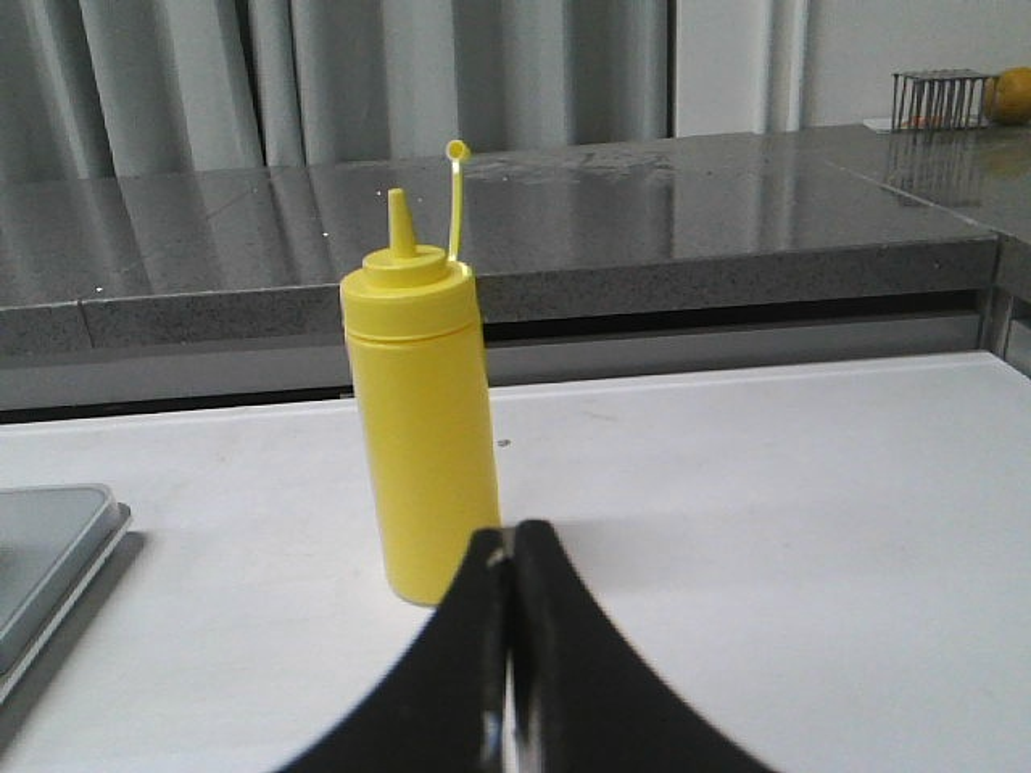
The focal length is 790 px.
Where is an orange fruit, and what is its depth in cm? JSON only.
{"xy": [1007, 95], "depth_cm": 99.6}
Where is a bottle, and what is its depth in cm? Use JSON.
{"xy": [413, 329], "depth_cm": 33.9}
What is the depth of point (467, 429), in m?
0.368
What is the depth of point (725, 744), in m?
0.064
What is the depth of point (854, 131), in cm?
108.2
